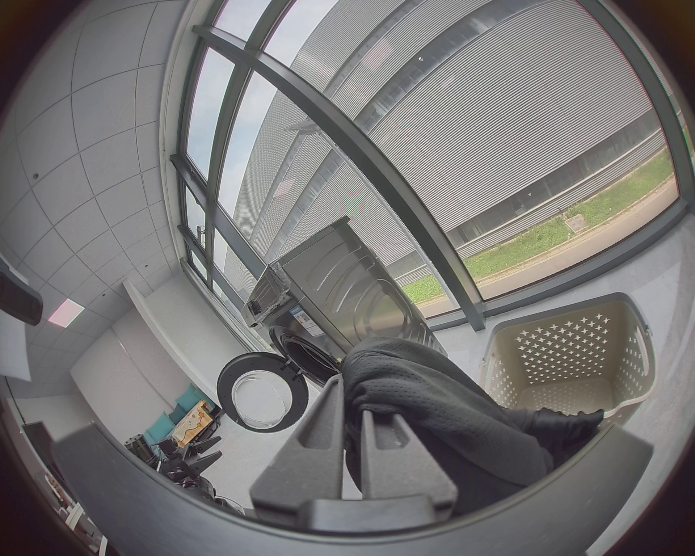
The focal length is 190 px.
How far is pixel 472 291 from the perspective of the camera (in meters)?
0.814

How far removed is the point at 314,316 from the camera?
19.03 inches

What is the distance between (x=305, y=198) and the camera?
1.101 m

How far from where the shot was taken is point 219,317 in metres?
3.547

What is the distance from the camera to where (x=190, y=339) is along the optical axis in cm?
298.2

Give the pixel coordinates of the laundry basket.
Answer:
(572,348)

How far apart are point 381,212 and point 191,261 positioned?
4386mm

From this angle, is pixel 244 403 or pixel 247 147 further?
pixel 247 147

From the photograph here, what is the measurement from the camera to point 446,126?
556mm

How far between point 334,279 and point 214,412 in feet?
12.566

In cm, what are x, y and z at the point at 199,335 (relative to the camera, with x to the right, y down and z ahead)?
(-303.1, 118.5, 315.0)

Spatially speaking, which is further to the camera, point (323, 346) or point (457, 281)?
point (457, 281)

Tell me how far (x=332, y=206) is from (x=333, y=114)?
0.481 meters

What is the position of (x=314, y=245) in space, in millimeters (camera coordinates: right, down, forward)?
(-105, -98, 572)

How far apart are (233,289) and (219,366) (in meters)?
1.749

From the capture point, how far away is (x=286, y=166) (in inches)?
40.45

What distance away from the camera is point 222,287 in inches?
108.72

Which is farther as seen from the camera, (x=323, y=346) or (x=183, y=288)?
(x=183, y=288)
